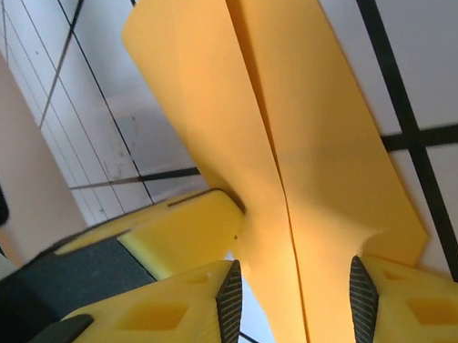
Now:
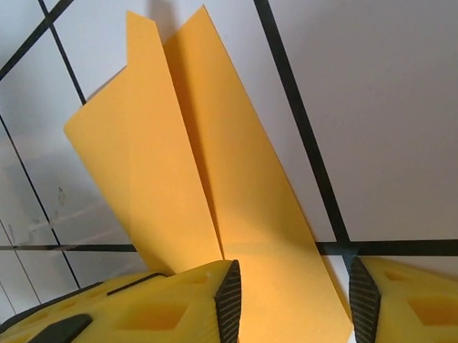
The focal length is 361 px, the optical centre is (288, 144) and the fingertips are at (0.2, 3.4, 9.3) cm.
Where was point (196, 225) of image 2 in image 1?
[250, 135]
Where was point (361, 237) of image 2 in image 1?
[433, 123]
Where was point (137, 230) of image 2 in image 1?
[193, 143]
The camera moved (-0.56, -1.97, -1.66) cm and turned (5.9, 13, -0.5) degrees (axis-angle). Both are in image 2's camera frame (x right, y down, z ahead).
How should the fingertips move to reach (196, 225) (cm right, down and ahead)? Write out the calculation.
Same point in image 1: (250, 135)
Lens distortion: small
Corrected for the turn = (250, 135) rotated by (-5.9, -13, 0.5) degrees = (163, 172)
Disparity in y = 172 - 225 = -53 px
Pixels from centre = 172 - 144 = 28 px
Depth = (focal length × move down - pixels from centre × move ahead) / disparity = (361 × (-1.97) - 28 × (-1.66)) / (-53) = (-711.17 - (-46.48)) / (-53) = -664.69 / (-53) = 12.5 cm
Right of the camera = (x - centre x) × depth / focal length = (196 - 288) × 12.5 / 361 = -3.2 cm
Down from the camera = (y - centre y) × depth / focal length = (225 - 144) × 12.5 / 361 = 2.8 cm
Offset = (right, down, depth) - fingertips = (-3.2, 2.8, 12.5) - (0.2, 3.4, 9.3) = (-3.4, -0.6, 3.2) cm
Is that point where the fingertips would close? no
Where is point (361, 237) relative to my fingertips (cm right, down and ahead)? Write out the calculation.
Same point in image 1: (433, 123)
Lens distortion: small
Corrected for the turn = (433, 123) rotated by (-5.9, -13, 0.5) degrees = (344, 161)
Disparity in y = 161 - 237 = -76 px
Pixels from centre = 161 - 144 = 17 px
Depth = (focal length × move down - pixels from centre × move ahead) / disparity = (361 × (-1.97) - 17 × (-1.66)) / (-76) = (-711.17 - (-28.22)) / (-76) = -682.95 / (-76) = 9.0 cm
Right of the camera = (x - centre x) × depth / focal length = (361 - 288) × 9.0 / 361 = 1.8 cm
Down from the camera = (y - centre y) × depth / focal length = (237 - 144) × 9.0 / 361 = 2.3 cm
Offset = (right, down, depth) - fingertips = (1.8, 2.3, 9.0) - (0.2, 3.4, 9.3) = (1.6, -1.1, -0.3) cm
Is that point where the fingertips would close? maybe
